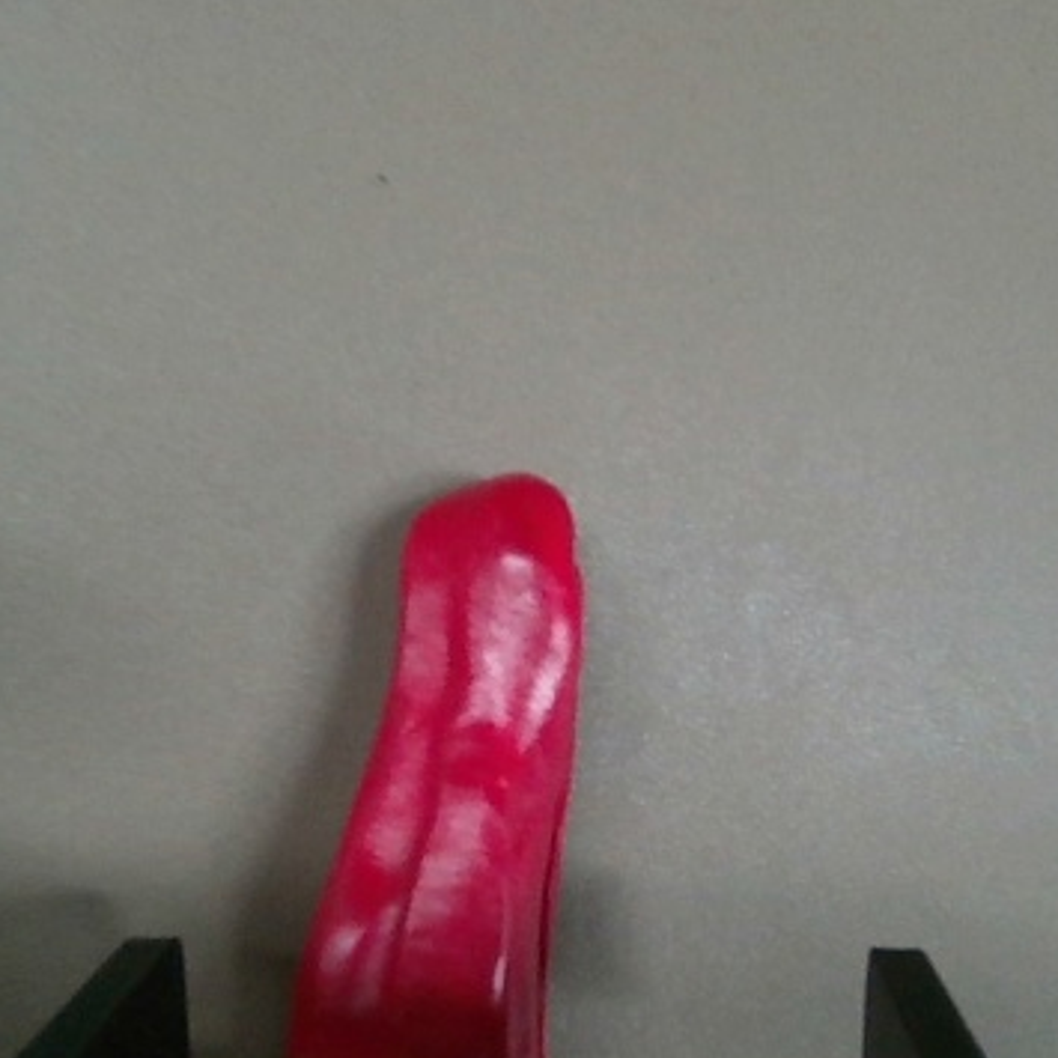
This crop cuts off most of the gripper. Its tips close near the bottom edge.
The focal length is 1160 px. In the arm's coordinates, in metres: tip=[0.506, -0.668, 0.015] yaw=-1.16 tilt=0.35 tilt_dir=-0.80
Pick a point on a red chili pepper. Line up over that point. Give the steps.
Red chili pepper: at (415, 1056)
Going straight down, the gripper lands at: (526, 1015)
Error right in the image ≈ -0.017 m
Error up in the image ≈ 0.000 m
Image right, in the arm's axes = (cos(yaw), sin(yaw)) = (cos(-1.16), sin(-1.16)) = (0.399, -0.917)
Image up, in the arm's axes = (-sin(yaw), cos(yaw)) = (0.917, 0.399)
Move = error right × image right + error up × image up = -0.017 × (0.399, -0.917) + 0.000 × (0.917, 0.399) = (-0.007, 0.016) m
Goal = tip + move = (0.506, -0.668) + (-0.007, 0.016) = (0.499, -0.652) m
Distance to move = √((-0.007)² + 0.016²) = 0.017 m
Lined up already (within 0.02 m)? 0.017 < 0.02, so yes
